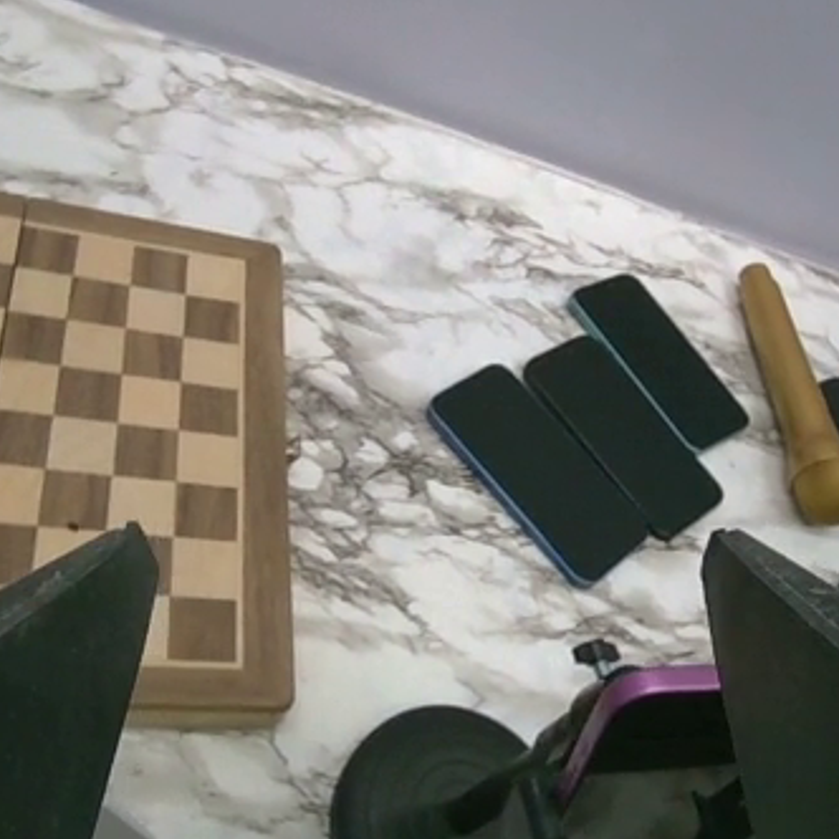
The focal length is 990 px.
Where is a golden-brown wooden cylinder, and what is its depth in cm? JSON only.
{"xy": [825, 471], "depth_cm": 65.0}
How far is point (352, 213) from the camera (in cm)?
68.1
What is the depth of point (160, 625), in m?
0.44
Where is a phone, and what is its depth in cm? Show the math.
Location: (572, 509)
Edges: (459, 383), (619, 562)
Apparent span = √((619 - 459)² + (562 - 383)²) = 240 px
Actual span ≈ 14.5 cm
Distance = focal length · actual span / apparent span = 990 · 14.5 / 240 = 59.8 cm
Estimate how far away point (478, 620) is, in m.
0.53
